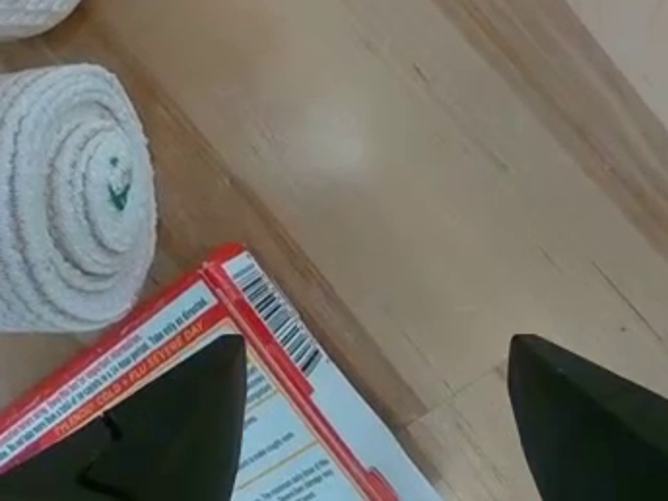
How far does the camera sit from point (552, 224)? Reply in plain English. -> Point (552, 224) appears at a camera distance of 13.1 cm.
Along the viewing direction, how far away is point (498, 162)? Reply in plain English. -> The distance from the camera to point (498, 162) is 13.0 cm.
What's the 3D distance point (521, 24) to point (6, 22)? Reply in plain English. -> The straight-line distance between point (521, 24) and point (6, 22) is 9.8 cm.
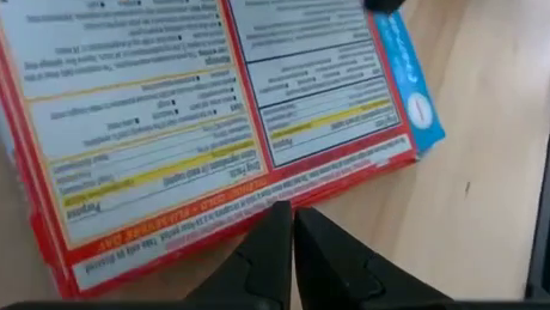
How far does the camera sit from point (79, 244)? Reply in plain English. -> Point (79, 244) appears at a camera distance of 8.9 cm.
Along the viewing direction, how far away is point (112, 85)? Reply in plain English. -> The distance from the camera to point (112, 85) is 9.6 cm.
What's the 3D distance point (79, 244) to point (478, 211)? Reply in plain English. -> The straight-line distance between point (79, 244) and point (478, 211) is 15.3 cm.
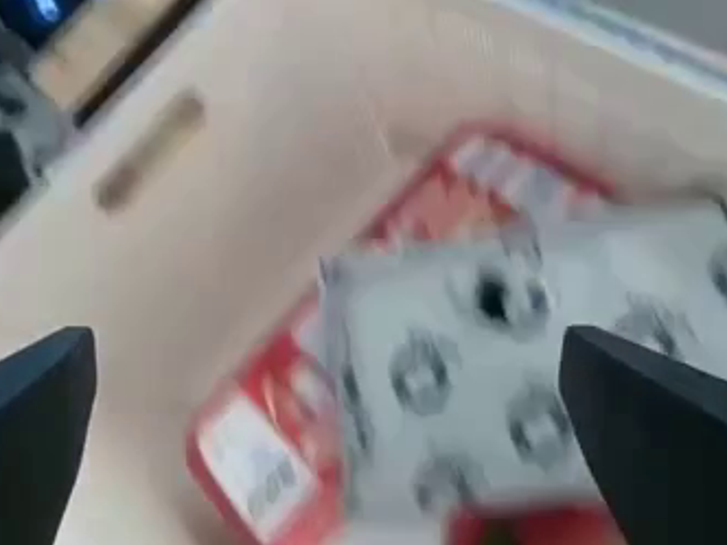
How far does the camera sit from point (77, 425)? Reply in plain English. -> Point (77, 425) appears at a camera distance of 9.5 cm.
Along the viewing direction, how far away is point (228, 143)? Reply in plain English. -> The distance from the camera to point (228, 143) is 38.7 cm.
What's the 3D distance point (77, 425) to point (699, 517)? Reply in plain English. -> The straight-line distance between point (77, 425) and point (699, 517) is 7.7 cm.
